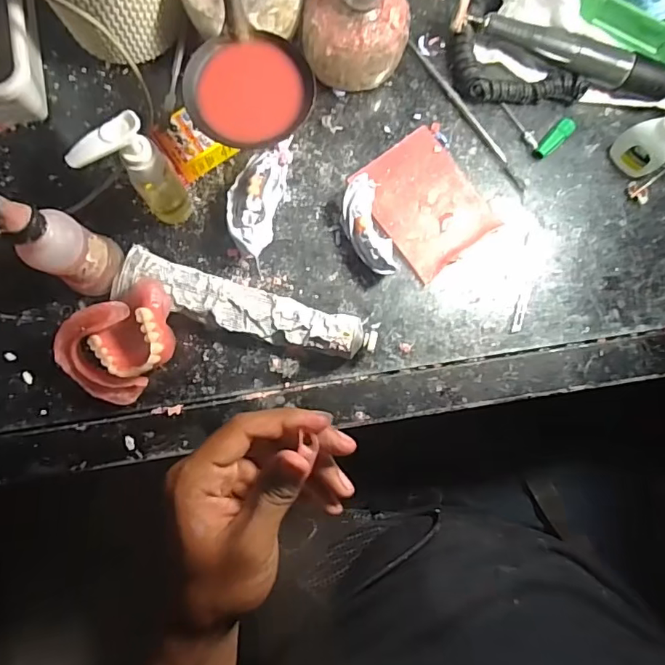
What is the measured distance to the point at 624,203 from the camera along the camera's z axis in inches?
15.56

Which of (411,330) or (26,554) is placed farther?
(26,554)

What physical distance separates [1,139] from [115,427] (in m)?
0.232

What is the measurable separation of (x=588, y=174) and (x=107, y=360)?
380mm

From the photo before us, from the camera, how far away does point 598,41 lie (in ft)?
1.257

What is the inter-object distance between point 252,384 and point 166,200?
5.60 inches

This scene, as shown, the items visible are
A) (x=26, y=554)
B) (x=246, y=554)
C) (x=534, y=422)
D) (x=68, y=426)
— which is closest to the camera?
(x=246, y=554)

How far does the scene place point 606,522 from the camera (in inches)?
19.82

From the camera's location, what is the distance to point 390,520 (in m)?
0.452

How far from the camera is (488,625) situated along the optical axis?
12.51 inches

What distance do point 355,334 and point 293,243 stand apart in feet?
0.287

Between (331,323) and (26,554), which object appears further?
(26,554)

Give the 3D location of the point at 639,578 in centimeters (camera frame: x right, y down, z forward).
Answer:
(29.5, 23.6, 49.1)

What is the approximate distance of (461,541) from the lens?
38.4 centimetres

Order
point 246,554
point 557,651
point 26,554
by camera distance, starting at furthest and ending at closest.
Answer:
point 26,554 > point 557,651 > point 246,554

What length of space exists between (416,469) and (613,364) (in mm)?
244

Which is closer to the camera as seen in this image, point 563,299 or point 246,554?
point 246,554

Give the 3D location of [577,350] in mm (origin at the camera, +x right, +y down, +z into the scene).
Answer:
(183, 14, 383)

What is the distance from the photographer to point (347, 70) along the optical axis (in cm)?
36.7

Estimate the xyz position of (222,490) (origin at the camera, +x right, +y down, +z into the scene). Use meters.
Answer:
(-0.063, 0.091, 0.294)

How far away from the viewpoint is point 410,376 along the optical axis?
0.378 m

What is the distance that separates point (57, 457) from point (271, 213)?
0.758ft

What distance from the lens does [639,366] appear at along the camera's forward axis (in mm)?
382
